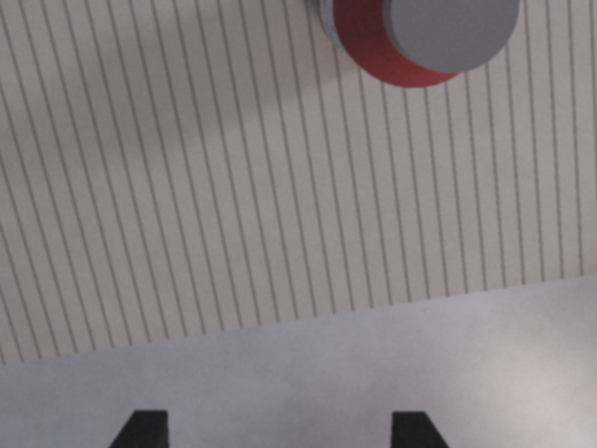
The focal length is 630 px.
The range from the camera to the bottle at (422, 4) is 14.5 centimeters.
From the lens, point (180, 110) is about 29.0 centimeters away.
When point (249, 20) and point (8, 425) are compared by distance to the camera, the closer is point (249, 20).
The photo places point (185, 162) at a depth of 29.8 centimeters.
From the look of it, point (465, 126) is 29.6 centimeters from the camera.
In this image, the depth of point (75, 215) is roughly 30.5 centimeters.
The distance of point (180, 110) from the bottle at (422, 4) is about 16.7 centimeters.
